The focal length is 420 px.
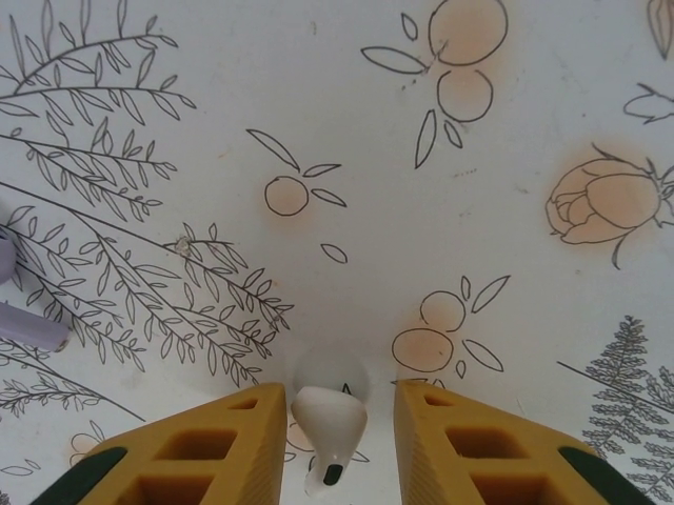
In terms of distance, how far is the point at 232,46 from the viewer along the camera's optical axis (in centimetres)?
7.2

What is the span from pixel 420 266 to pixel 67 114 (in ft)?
0.24

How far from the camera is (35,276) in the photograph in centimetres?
9.2

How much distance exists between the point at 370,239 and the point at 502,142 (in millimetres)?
30

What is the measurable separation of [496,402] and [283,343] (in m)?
0.05

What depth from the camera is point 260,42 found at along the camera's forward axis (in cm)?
7.1

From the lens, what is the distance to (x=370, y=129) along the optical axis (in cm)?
7.4

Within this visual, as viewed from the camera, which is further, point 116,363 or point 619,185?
point 116,363

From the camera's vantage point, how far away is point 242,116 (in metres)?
0.08

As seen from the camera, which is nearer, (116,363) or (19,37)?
(19,37)

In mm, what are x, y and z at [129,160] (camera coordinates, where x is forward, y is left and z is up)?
(81, 41, 18)

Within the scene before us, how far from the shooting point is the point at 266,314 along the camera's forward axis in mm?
89

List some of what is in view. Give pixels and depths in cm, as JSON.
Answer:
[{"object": "small white earbud", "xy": [329, 420], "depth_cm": 8.6}]

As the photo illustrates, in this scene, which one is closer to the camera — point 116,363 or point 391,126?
point 391,126

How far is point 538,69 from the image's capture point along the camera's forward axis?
0.225ft

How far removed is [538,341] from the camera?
0.09 meters

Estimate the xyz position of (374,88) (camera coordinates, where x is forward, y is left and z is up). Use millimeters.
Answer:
(72, -6, 28)
